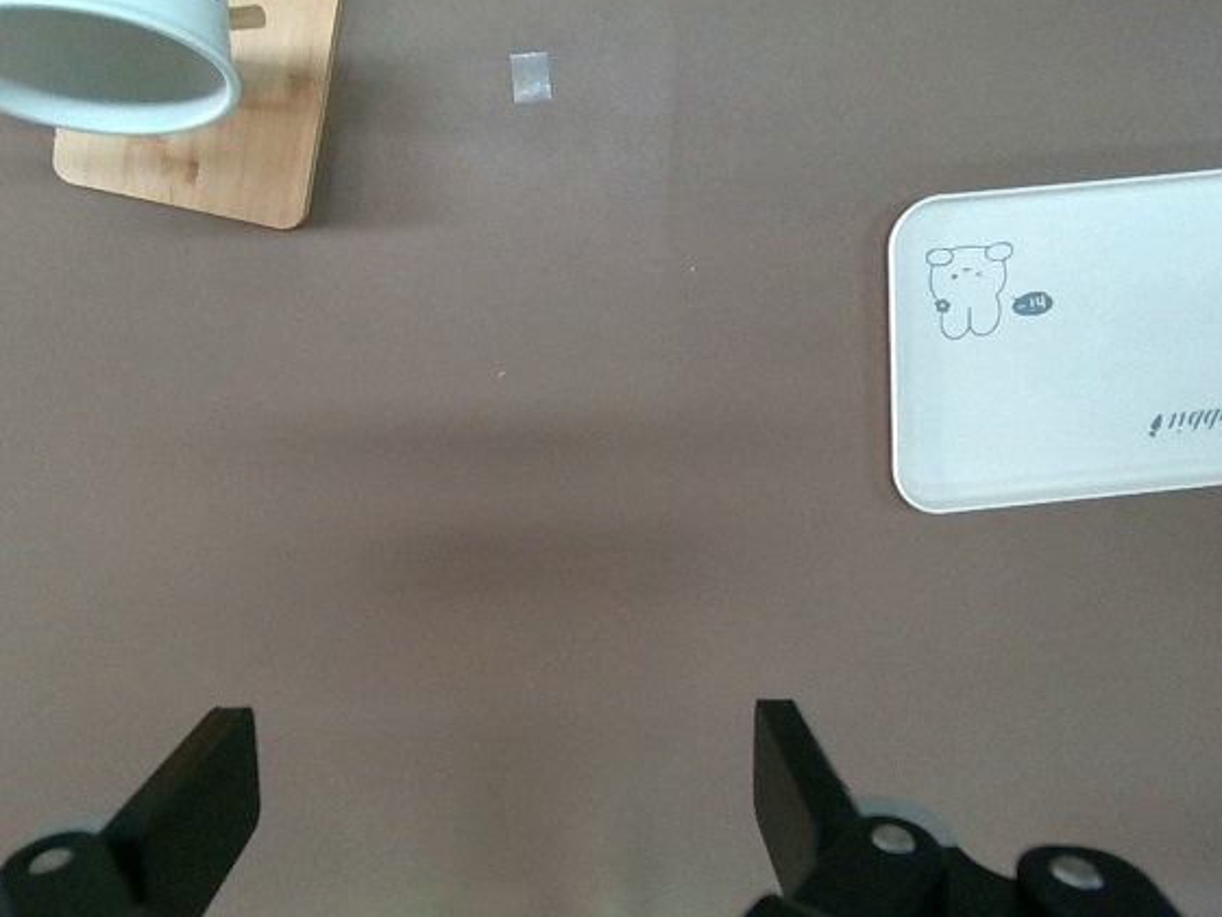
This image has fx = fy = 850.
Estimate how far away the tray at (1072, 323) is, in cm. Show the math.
Actual size: about 22.0 cm
Edges: (1061, 187), (1089, 497)
Size in pixels = sqrt((1089 - 1061)^2 + (497 - 187)^2) = 311 px
Distance from the camera = focal length * actual size / size in pixels = 850 * 22.0 / 311 = 60.1 cm
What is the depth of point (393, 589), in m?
0.603
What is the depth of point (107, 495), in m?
0.586
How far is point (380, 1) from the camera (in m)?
0.530
